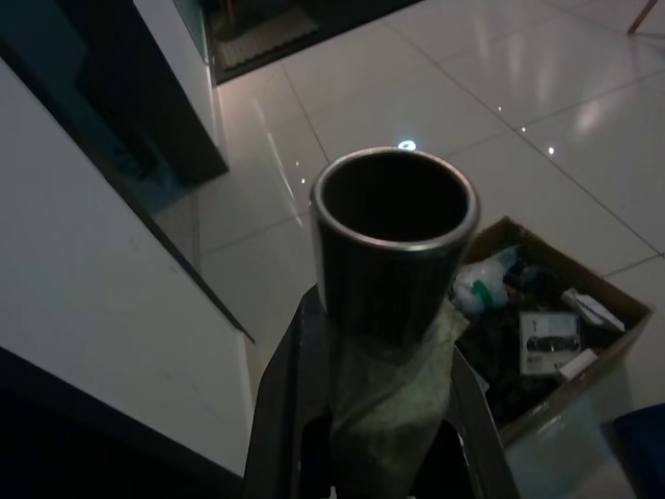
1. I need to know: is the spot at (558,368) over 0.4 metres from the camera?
yes
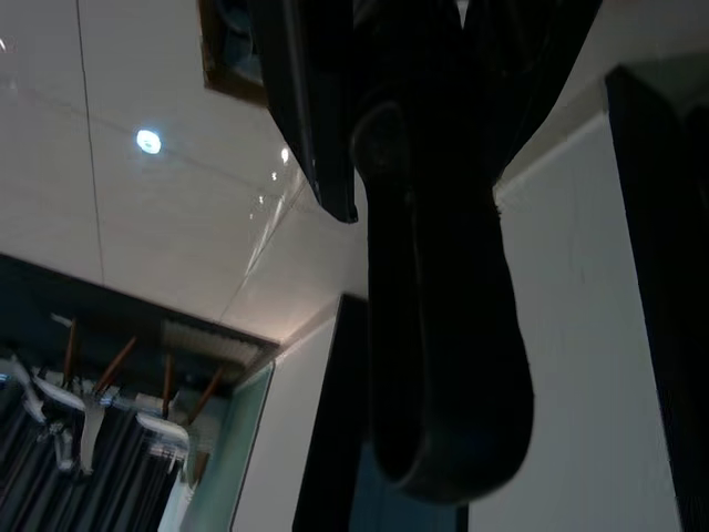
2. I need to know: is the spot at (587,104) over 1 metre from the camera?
no
